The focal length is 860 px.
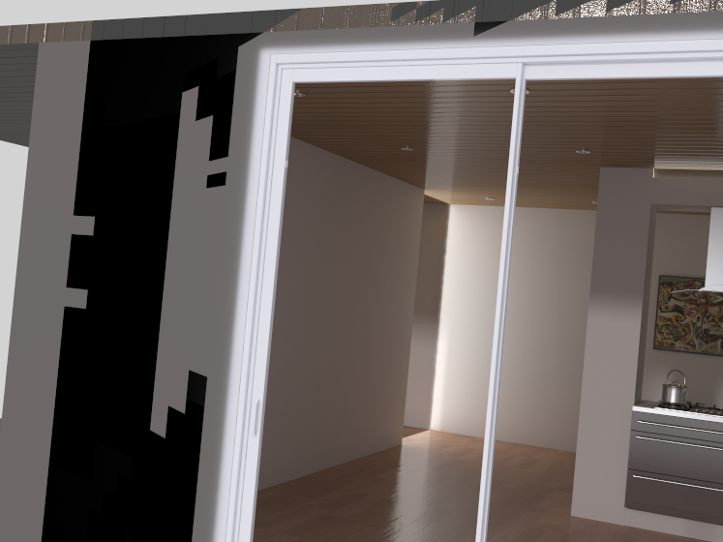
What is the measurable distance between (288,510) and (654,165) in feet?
12.0

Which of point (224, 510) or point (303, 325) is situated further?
point (303, 325)

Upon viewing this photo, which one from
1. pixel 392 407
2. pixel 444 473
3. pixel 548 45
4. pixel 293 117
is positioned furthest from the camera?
pixel 392 407

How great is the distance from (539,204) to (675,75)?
6345 millimetres

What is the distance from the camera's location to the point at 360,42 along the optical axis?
12.0ft

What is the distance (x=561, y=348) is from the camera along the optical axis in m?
9.57

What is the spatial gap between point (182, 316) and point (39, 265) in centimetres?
92

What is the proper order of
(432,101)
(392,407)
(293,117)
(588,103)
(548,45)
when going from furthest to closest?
(392,407)
(293,117)
(432,101)
(588,103)
(548,45)

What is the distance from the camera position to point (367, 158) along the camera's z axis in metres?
7.29

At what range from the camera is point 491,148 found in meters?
6.26

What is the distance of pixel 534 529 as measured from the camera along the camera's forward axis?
19.8 feet

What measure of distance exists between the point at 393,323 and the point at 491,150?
108 inches

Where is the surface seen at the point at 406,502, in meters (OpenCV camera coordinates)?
(0.35, 1.77, 6.53)

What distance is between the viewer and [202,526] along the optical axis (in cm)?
387

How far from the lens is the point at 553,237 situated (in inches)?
381

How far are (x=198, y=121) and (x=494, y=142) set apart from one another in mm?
2632

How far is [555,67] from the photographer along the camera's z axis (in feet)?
11.0

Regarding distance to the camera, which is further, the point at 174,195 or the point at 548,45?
the point at 174,195

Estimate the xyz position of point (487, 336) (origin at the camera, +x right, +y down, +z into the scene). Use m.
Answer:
(1.47, 0.76, 9.95)

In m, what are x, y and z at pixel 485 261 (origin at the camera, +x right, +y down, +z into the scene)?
(1.45, -0.11, 10.01)

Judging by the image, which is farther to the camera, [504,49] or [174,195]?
[174,195]

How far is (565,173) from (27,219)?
435cm

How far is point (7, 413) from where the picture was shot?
4419 millimetres
